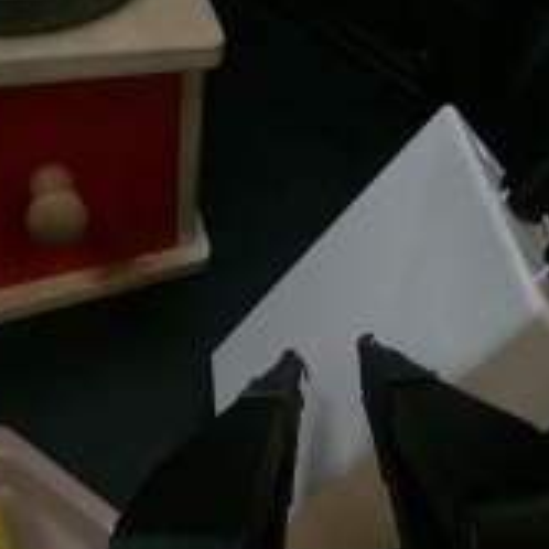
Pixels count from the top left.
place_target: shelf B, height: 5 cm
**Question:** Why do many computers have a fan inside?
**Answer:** A fan moves air over hot parts such as the processor to keep them from overheating.

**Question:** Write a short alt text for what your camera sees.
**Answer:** Dark gripper fingers in front of a tilted white object, with a red and pale wood box on a dark surface.

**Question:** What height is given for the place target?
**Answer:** 5 cm

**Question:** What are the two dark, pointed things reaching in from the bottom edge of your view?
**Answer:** Your gripper's fingers

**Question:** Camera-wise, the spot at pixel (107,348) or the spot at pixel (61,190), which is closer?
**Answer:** the spot at pixel (61,190)

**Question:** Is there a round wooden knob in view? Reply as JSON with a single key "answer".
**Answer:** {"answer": "yes"}

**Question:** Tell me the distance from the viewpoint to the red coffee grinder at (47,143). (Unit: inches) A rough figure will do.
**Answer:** 9 in

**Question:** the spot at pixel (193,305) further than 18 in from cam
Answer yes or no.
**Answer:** no

